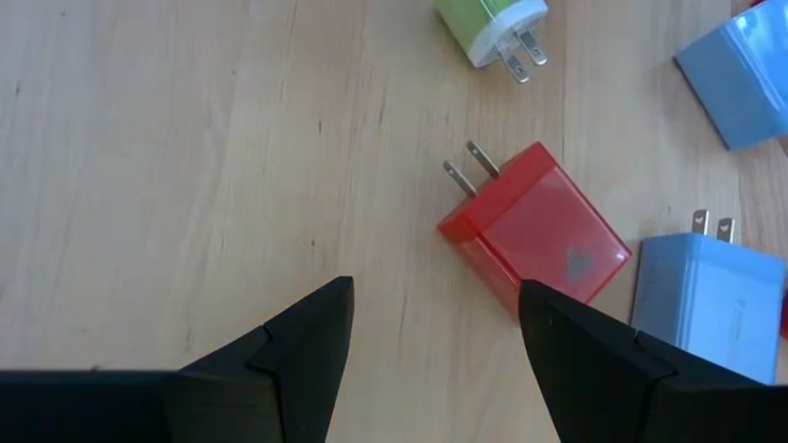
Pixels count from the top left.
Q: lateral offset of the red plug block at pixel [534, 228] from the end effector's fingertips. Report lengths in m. Right by 0.037 m.
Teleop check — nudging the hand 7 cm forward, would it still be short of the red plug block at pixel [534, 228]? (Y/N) N.
